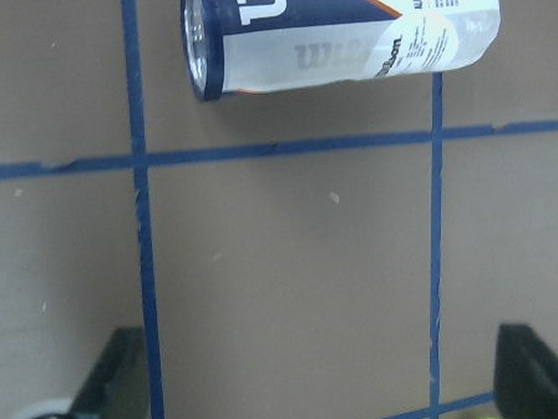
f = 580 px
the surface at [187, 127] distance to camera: 412 millimeters
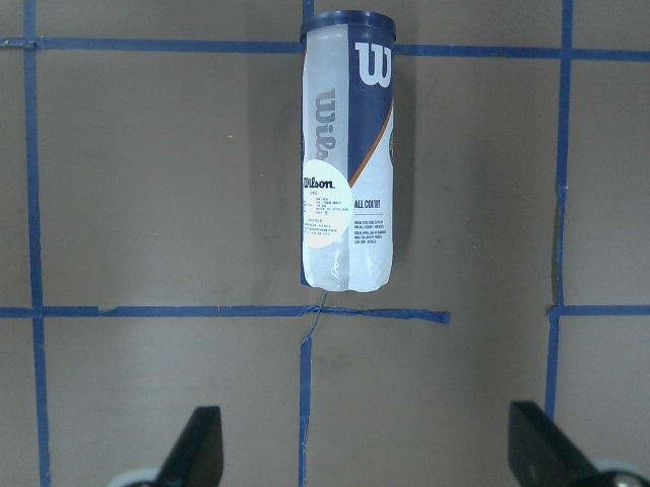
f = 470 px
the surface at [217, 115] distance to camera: 420 millimeters
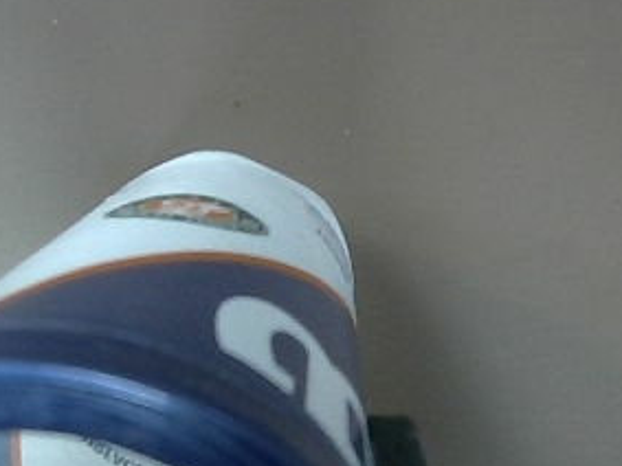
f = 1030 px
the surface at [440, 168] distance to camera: 323 millimeters
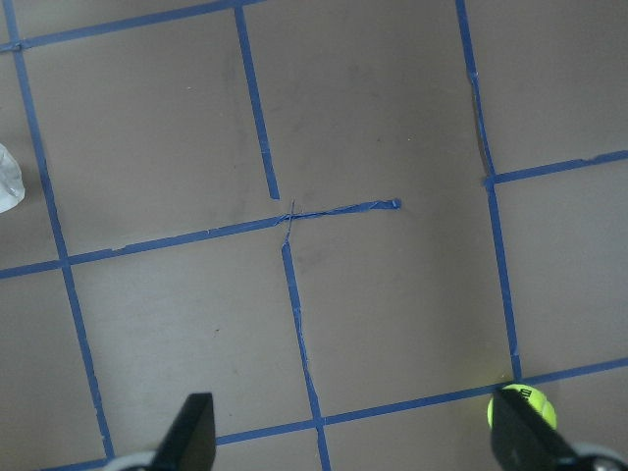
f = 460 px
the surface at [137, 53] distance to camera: 487 millimeters
